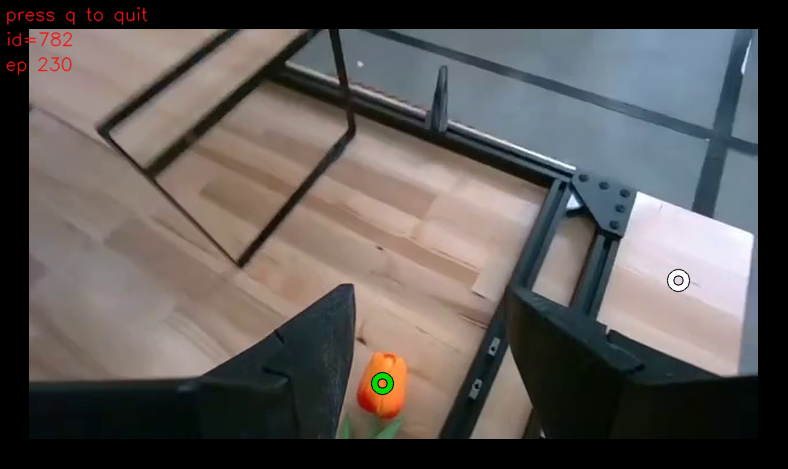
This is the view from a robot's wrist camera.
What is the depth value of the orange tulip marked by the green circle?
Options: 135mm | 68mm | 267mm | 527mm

267mm

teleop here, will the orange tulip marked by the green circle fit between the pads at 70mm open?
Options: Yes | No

Yes

